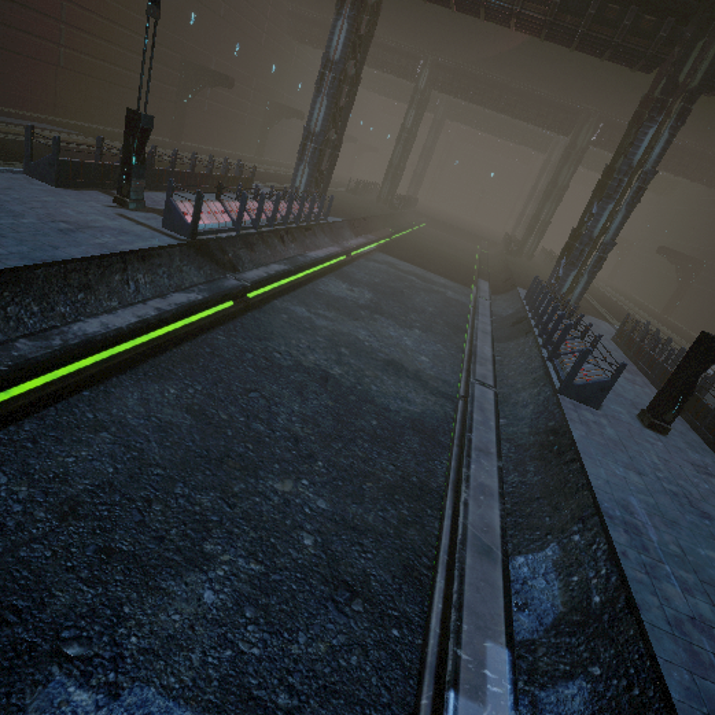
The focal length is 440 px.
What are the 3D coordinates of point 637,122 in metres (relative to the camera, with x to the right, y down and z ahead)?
(12.31, -10.33, 19.12)

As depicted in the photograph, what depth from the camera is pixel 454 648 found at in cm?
422

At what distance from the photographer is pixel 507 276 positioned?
2818 centimetres

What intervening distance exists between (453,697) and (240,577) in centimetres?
248

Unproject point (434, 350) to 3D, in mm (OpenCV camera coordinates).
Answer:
(2387, -222, 13606)

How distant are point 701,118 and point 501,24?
658 inches

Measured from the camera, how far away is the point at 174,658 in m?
4.06

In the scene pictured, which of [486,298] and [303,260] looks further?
[486,298]

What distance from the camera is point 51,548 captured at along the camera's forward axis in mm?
4565

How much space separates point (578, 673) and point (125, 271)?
10.2 m

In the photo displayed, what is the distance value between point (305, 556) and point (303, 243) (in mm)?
14945

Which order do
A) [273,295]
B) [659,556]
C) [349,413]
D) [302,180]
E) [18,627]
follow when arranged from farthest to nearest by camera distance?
[302,180] → [273,295] → [349,413] → [659,556] → [18,627]

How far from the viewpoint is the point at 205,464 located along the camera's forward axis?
6.28 metres

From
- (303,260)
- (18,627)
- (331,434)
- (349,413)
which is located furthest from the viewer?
(303,260)

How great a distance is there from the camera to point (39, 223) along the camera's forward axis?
922 cm

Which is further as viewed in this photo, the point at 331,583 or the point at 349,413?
the point at 349,413

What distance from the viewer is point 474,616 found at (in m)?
4.61

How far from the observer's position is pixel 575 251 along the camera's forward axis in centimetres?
1921

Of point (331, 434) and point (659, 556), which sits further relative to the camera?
point (331, 434)

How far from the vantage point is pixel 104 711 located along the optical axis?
357 centimetres

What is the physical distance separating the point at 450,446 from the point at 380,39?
125 feet

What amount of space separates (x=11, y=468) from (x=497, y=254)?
40.8m

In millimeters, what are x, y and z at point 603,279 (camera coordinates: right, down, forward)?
(28443, -9088, 50486)
